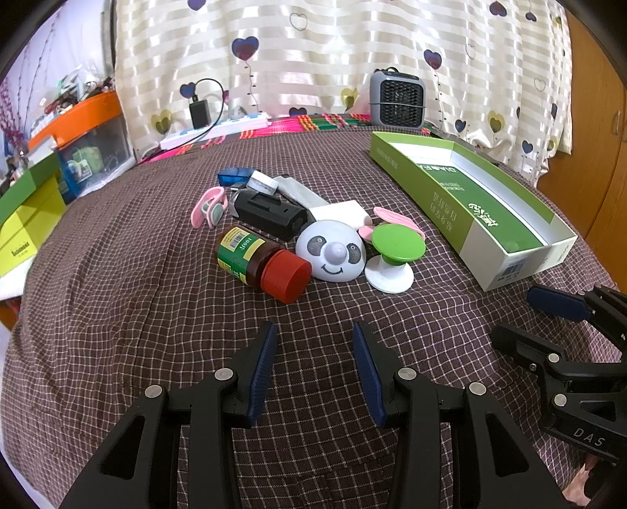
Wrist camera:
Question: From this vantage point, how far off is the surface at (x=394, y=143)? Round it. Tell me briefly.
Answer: 11 inches.

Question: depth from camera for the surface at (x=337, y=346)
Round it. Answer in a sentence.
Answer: I'd say 5 inches.

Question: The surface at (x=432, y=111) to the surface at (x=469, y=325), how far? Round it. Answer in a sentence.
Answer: They're about 26 inches apart.

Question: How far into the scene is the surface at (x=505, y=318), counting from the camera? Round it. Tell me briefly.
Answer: Roughly 5 inches.

